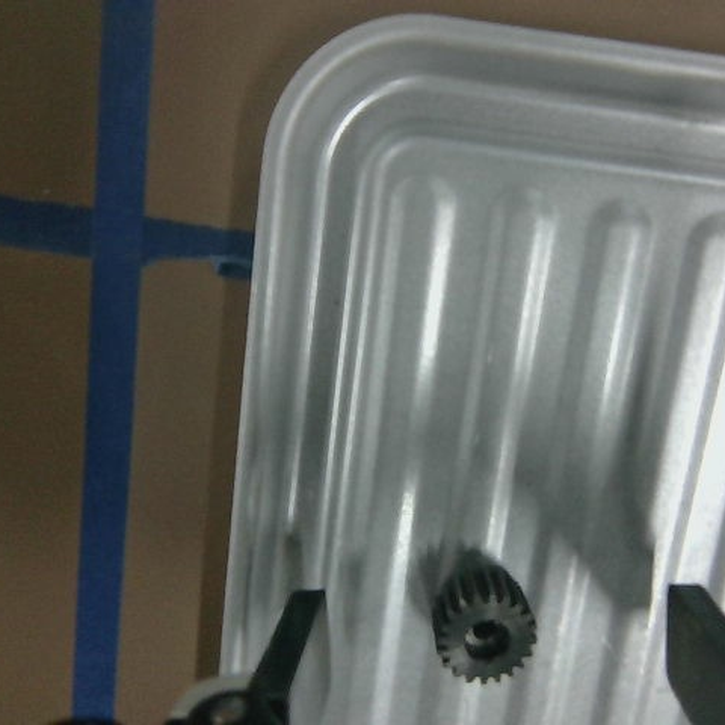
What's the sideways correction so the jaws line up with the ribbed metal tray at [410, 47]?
It comes to 1.8 centimetres left.
